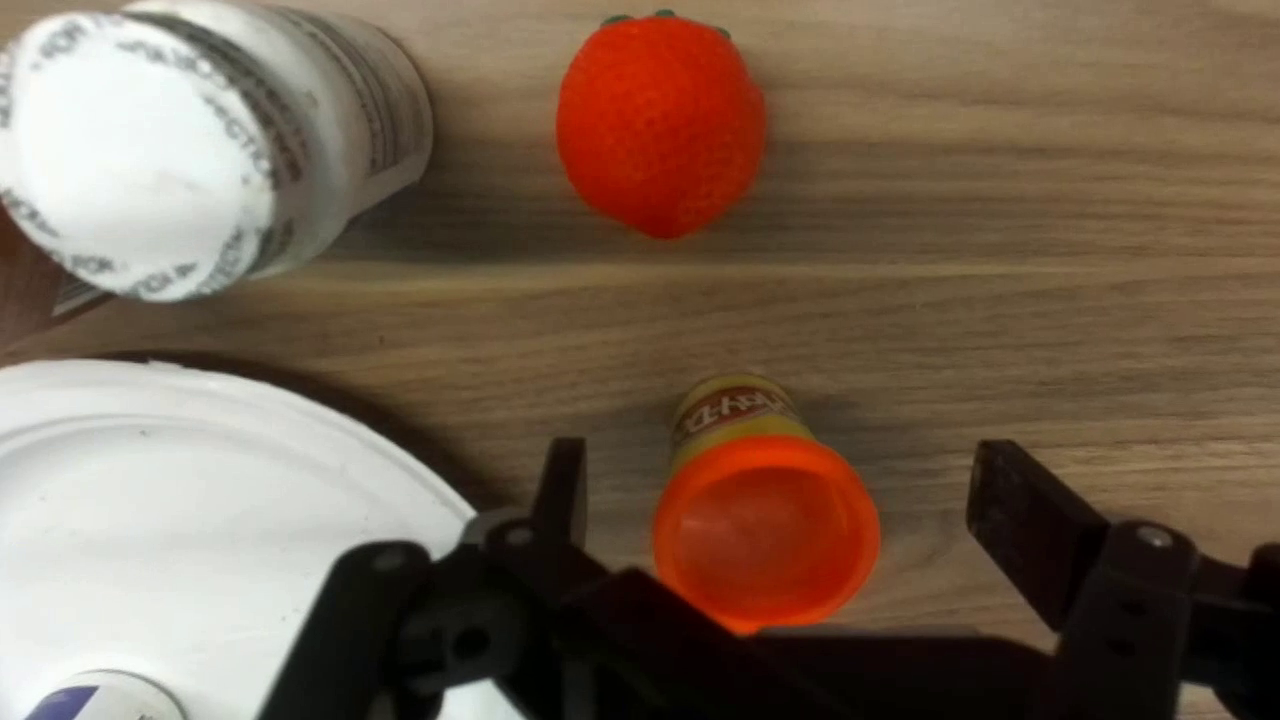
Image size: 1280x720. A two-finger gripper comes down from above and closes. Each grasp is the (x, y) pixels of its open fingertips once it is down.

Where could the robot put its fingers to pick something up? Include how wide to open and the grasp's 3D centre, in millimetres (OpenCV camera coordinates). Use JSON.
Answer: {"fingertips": [[612, 512], [883, 434]], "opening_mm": 73, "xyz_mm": [27, 28, 191]}

